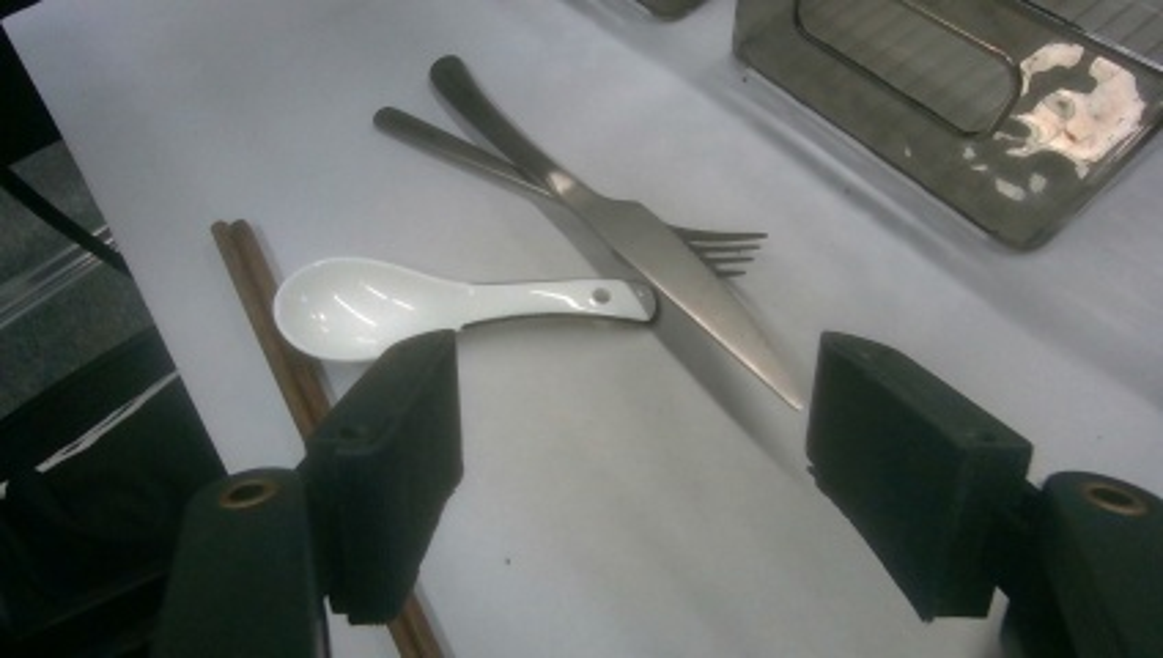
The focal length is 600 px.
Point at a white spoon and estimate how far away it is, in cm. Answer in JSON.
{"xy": [357, 305], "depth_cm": 21.6}
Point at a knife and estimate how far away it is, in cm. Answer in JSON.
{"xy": [634, 234], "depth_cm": 21.4}
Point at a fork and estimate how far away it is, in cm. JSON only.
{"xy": [725, 248], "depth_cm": 22.5}
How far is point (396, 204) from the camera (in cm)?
25.5
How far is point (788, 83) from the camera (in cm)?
24.9
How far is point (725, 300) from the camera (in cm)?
19.1
